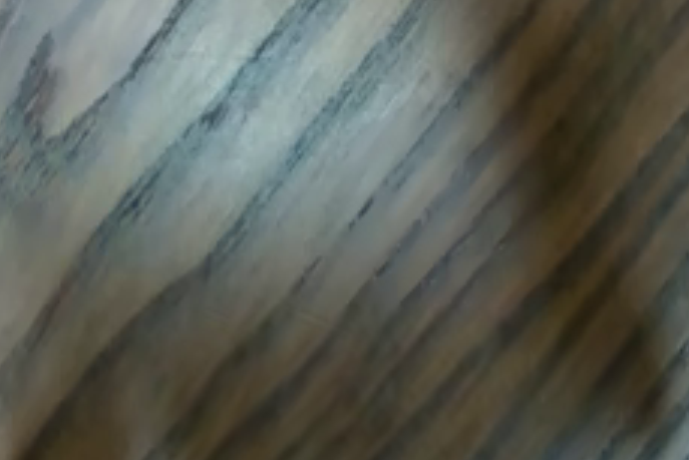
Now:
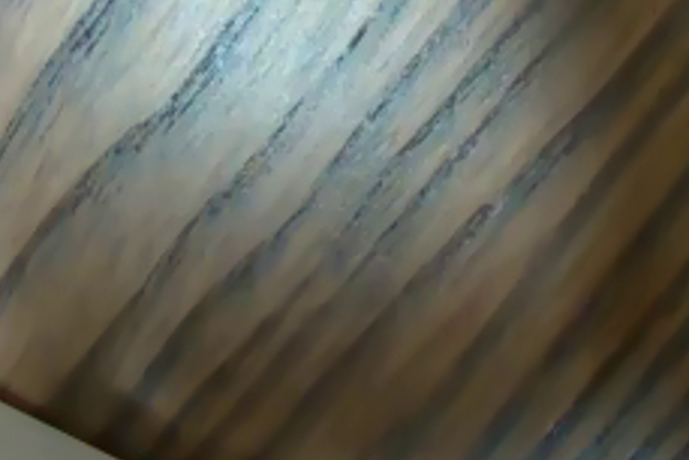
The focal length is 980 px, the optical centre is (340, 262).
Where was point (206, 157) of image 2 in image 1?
[235, 308]
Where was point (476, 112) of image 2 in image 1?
[467, 269]
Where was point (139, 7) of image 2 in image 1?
[179, 182]
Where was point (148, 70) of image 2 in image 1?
[186, 235]
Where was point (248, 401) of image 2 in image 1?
out of view
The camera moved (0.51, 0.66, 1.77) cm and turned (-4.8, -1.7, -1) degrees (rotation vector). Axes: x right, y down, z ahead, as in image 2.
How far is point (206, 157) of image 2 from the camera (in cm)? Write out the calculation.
In image 1: (235, 308)
Lens distortion: small
Corrected for the turn = (235, 308) rotated by (4.8, 1.7, 1) degrees = (264, 224)
Parallax in y = 224 − 157 = 67 px
Pixels from centre = 224 − 262 = -38 px
Depth = (focal length × move down − pixels from centre × move ahead) / parallax = (980 × 0.66 − (-38) × 1.77) / 67 = (646.8 − (-67.26)) / 67 = 714.06 / 67 = 10.7 cm
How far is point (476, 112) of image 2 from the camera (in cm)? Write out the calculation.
In image 1: (467, 269)
Lens distortion: small
Corrected for the turn = (467, 269) rotated by (4.8, 1.7, 1) degrees = (498, 189)
Parallax in y = 189 − 112 = 77 px
Pixels from centre = 189 − 262 = -73 px
Depth = (focal length × move down − pixels from centre × move ahead) / parallax = (980 × 0.66 − (-73) × 1.77) / 77 = (646.8 − (-129.21)) / 77 = 776.01 / 77 = 10.1 cm
